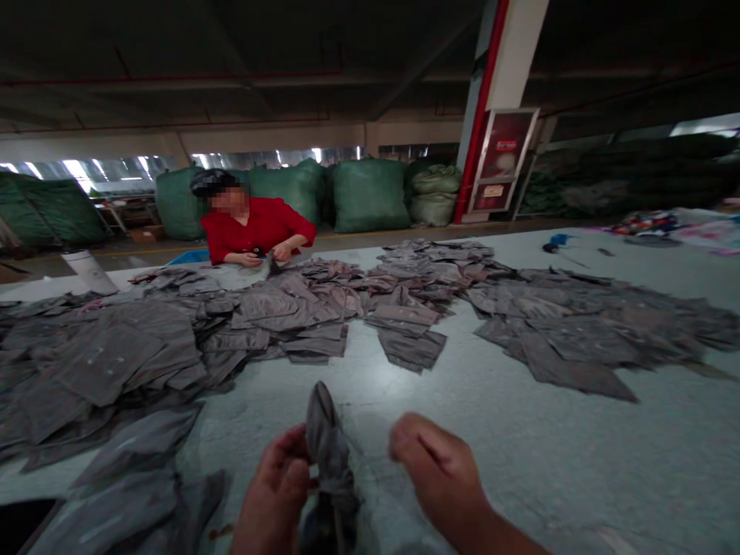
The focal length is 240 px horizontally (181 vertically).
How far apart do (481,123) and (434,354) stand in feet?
16.030

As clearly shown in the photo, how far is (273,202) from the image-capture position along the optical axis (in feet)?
3.626

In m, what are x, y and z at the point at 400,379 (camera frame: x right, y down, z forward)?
(0.052, 0.247, 0.454)

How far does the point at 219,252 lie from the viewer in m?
1.023

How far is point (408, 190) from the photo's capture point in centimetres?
681.7

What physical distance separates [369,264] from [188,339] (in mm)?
744

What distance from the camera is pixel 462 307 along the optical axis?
2.297 ft

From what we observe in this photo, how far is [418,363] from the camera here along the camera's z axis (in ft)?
1.606

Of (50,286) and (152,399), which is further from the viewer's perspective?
(50,286)

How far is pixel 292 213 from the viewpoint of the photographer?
116.2 cm

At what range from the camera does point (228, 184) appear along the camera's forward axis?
0.969 m

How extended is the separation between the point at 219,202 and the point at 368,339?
1.008 meters

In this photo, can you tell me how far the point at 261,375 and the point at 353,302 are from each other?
1.030 ft

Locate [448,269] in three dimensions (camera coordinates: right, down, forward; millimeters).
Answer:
(243, -37, 785)

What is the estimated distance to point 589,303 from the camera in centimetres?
64.0

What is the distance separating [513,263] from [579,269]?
21.6 centimetres

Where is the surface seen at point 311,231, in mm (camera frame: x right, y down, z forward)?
(-302, -313, 1165)

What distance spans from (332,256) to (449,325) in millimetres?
702

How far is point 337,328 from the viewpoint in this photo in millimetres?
570
